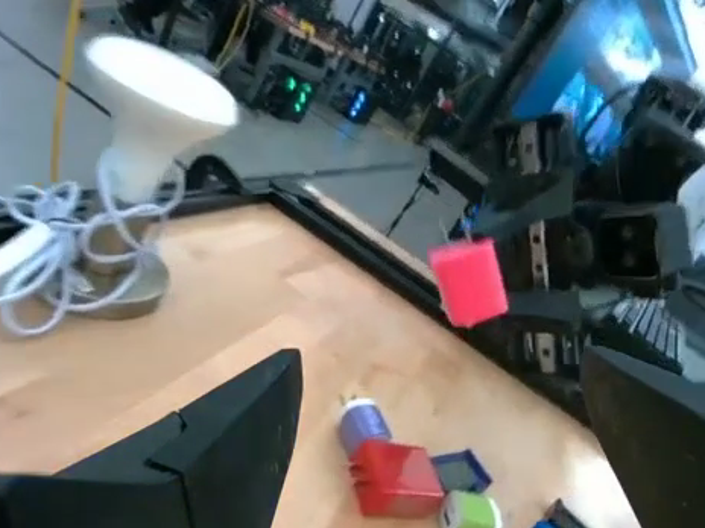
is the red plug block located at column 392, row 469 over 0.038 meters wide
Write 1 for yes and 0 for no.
1
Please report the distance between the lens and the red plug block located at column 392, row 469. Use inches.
13.3 inches
